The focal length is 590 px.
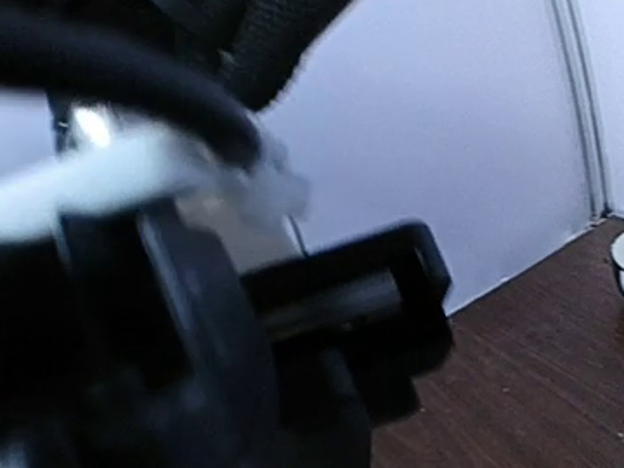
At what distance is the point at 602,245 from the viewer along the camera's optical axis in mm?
704

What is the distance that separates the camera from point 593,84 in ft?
2.373

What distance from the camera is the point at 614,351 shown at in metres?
0.536

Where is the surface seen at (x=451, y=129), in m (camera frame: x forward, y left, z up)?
(0.692, -0.168, 0.127)

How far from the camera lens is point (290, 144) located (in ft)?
2.018

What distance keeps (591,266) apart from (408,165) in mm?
260

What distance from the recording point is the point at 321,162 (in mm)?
636

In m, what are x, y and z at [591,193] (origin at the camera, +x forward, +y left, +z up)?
(0.798, -0.410, 0.066)

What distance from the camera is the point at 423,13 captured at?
63.7 centimetres

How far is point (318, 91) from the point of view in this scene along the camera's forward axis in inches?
24.10

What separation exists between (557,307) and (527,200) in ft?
0.619

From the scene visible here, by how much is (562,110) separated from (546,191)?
0.379 feet

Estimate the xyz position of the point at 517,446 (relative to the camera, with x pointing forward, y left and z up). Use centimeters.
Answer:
(47.8, -18.6, -18.4)

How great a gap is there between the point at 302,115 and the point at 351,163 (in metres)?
0.080

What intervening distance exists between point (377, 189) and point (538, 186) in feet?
0.845

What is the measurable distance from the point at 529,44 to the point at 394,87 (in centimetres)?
21.6

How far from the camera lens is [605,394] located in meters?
0.492

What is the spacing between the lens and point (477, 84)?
691mm
